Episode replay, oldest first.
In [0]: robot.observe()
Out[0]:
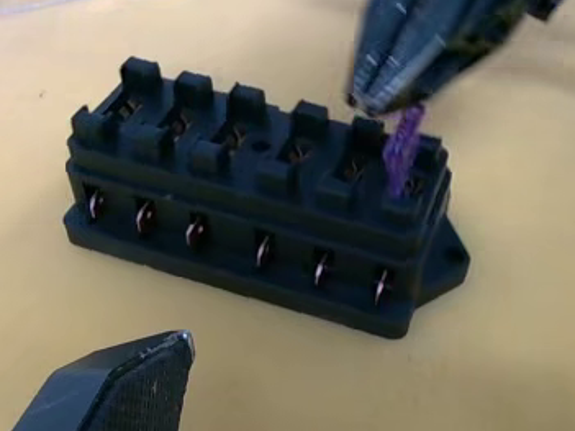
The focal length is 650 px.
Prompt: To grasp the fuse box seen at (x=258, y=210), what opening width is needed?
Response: 4.8 cm

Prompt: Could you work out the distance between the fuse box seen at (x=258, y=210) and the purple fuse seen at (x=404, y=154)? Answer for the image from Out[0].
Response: 3.7 cm

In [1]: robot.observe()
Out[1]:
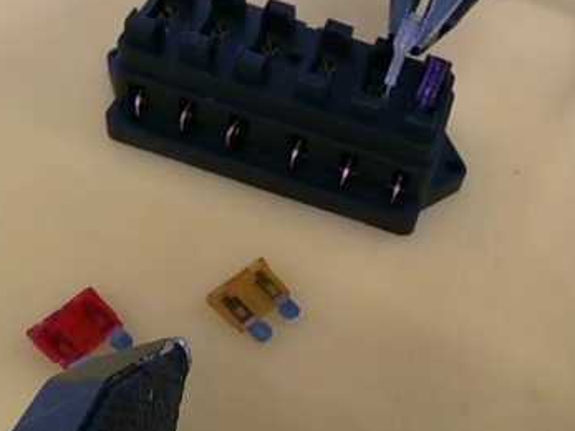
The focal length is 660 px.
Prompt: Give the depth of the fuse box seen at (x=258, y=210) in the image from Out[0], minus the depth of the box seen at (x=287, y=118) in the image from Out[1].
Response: -2.4 cm

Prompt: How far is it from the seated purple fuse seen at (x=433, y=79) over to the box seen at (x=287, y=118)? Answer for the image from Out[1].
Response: 4.1 cm

